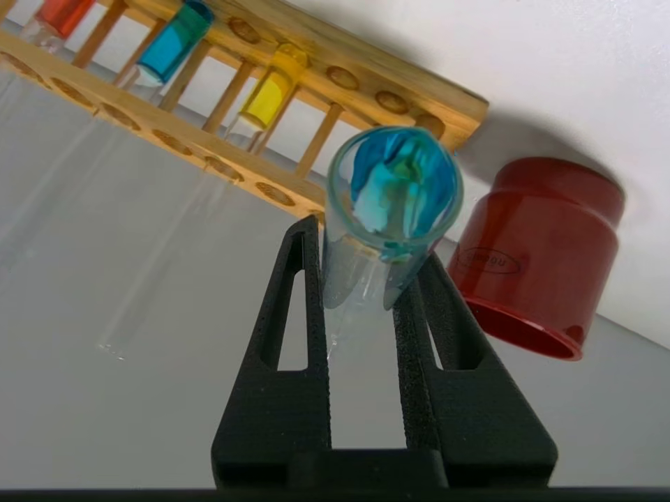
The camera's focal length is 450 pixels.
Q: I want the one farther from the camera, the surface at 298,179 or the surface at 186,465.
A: the surface at 186,465
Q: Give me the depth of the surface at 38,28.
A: approx. 22.0 centimetres
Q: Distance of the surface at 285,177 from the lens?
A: approx. 20.9 centimetres
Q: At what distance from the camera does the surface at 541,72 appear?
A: approx. 19.4 centimetres
